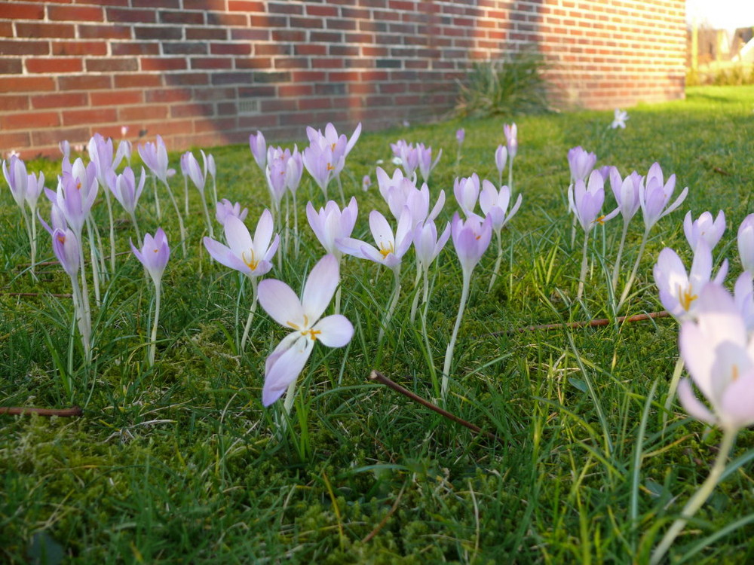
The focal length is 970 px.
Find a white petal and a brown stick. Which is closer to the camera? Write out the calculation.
White petal: pixel (281, 303), depth ≈ 44.3 cm
Brown stick: pixel (583, 324), depth ≈ 61.0 cm
Comparison: 44.3 < 61.0
Closer to the camera: white petal
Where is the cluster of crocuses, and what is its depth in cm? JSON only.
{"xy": [625, 206], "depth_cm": 60.4}
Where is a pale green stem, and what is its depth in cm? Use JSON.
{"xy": [455, 333], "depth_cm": 51.9}
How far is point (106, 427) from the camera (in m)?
0.516
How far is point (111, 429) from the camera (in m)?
0.516
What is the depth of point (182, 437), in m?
0.511
